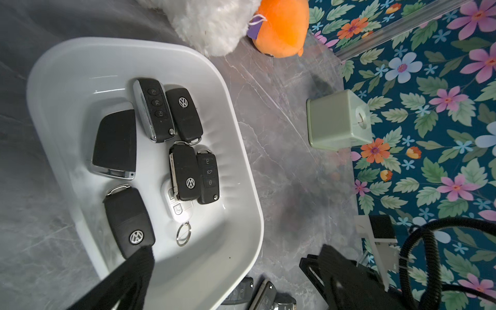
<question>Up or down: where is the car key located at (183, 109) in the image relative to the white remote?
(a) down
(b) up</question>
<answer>(b) up</answer>
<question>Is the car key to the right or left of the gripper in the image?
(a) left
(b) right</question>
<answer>(a) left</answer>
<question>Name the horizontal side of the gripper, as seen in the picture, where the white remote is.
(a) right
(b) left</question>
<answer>(b) left</answer>
